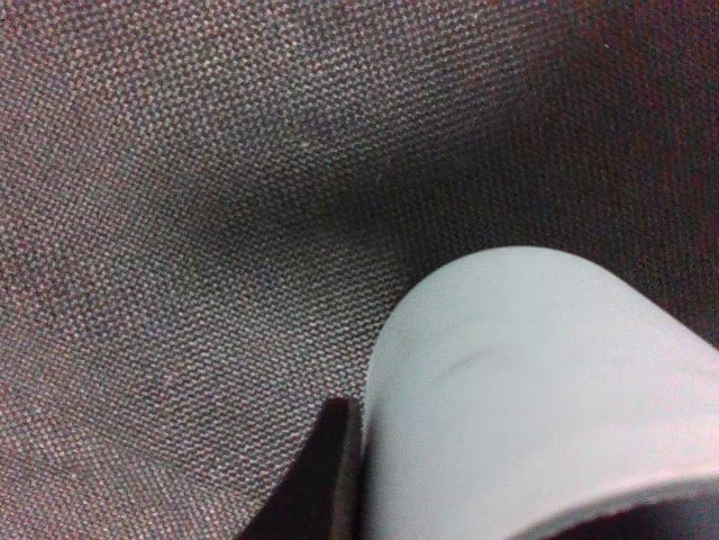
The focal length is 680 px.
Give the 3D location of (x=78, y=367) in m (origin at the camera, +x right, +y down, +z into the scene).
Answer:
(-0.066, 0.024, 0.161)

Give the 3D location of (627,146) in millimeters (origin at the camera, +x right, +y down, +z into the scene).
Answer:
(62, -28, 159)

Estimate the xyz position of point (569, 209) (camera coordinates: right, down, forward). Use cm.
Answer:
(5.0, -1.3, 16.2)

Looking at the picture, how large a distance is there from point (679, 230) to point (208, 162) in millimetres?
112

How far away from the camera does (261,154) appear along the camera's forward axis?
5.99 inches

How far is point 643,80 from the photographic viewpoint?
6.12 inches

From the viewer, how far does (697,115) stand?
0.520 ft

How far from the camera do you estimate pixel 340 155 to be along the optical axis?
154mm

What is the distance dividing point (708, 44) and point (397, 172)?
7.5cm

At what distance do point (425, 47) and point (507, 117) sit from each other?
0.024 metres

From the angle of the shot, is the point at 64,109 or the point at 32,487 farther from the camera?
the point at 32,487

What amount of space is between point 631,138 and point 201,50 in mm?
98

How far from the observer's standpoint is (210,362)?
0.540 feet

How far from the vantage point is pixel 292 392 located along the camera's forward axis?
16.8cm

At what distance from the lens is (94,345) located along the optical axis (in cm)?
16.0

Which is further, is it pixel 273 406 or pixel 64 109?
pixel 273 406

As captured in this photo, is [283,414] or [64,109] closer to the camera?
[64,109]

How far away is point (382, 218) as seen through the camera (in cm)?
15.9

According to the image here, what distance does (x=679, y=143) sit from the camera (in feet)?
0.524

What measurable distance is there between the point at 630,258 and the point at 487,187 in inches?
1.58
